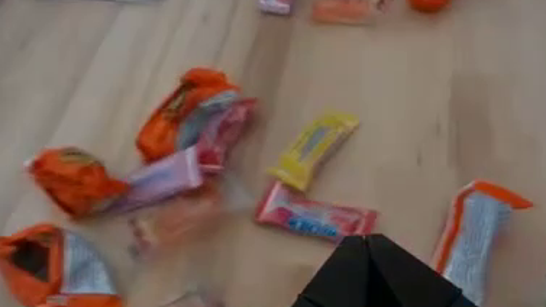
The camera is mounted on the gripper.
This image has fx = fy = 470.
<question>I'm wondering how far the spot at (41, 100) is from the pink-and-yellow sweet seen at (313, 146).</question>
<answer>20.0 centimeters</answer>
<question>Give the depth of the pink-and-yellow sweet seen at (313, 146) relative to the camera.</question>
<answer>26.5 centimeters</answer>
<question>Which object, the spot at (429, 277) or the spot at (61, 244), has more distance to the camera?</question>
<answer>The spot at (61, 244)</answer>
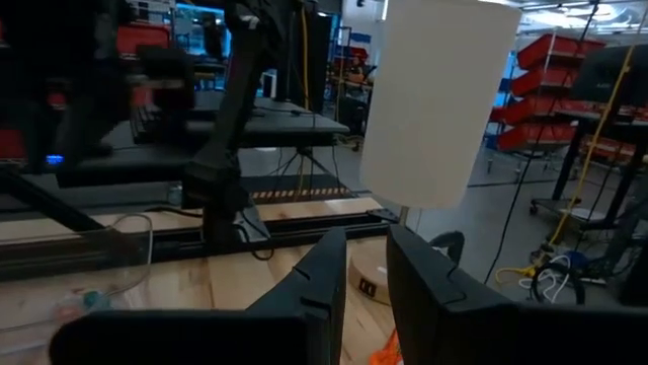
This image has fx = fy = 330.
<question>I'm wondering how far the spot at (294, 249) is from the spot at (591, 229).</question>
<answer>296.3 centimeters</answer>
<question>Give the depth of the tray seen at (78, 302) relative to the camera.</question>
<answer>42.6 centimeters</answer>
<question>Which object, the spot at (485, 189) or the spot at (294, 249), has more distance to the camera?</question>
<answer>The spot at (485, 189)</answer>
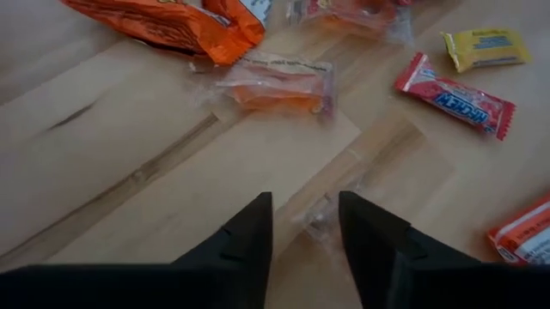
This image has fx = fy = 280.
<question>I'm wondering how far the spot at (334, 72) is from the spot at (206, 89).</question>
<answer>6.7 centimeters</answer>
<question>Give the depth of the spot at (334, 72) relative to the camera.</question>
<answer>14.8 centimeters</answer>
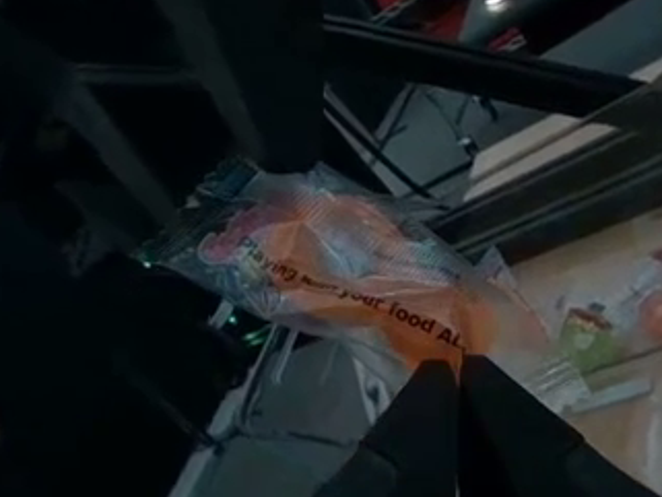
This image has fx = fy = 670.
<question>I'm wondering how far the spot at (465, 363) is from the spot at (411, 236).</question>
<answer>2.9 centimeters</answer>
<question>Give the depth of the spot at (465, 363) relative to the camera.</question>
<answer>9.9 centimeters</answer>
